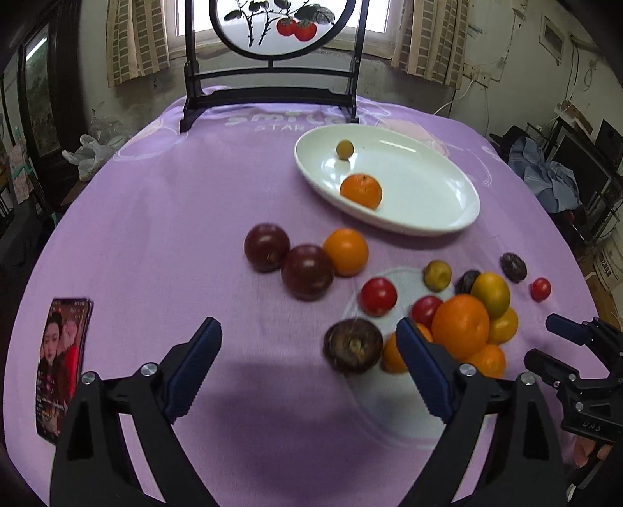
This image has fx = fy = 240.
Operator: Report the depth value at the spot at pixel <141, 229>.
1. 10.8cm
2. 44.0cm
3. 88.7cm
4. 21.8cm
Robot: 4
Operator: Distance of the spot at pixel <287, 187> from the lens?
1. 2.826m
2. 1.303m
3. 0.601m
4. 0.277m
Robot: 4
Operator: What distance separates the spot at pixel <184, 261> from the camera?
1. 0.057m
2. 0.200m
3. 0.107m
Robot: 2
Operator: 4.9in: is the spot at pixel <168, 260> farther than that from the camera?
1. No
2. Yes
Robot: 2
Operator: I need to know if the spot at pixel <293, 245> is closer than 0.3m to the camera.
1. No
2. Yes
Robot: 2
